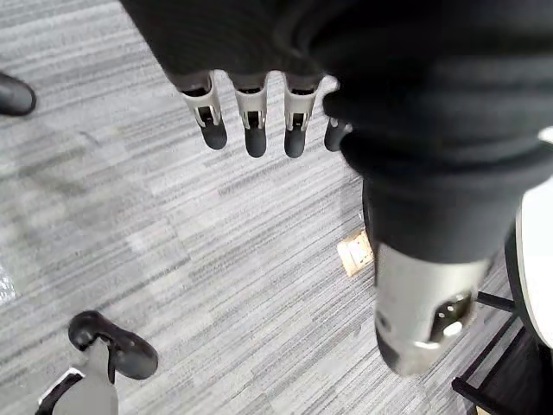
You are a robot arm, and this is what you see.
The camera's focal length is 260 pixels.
From the camera, how far is point 314,282?
1) 0.69m 2) 1.27m 3) 2.34m 4) 0.38m
1) 0.69m
Give the depth of point 94,232 relative to the camera.
1) 0.73m 2) 0.47m 3) 1.74m 4) 1.13m
2) 0.47m
What's the depth to point 193,380?
1) 0.57m 2) 0.20m 3) 0.33m
1) 0.57m
Determine whether point 284,301 or point 363,325 is closer to the camera.
1) point 284,301 2) point 363,325
1) point 284,301
is point 374,220 further away than 0.053m from cam
1) Yes 2) No
1) Yes
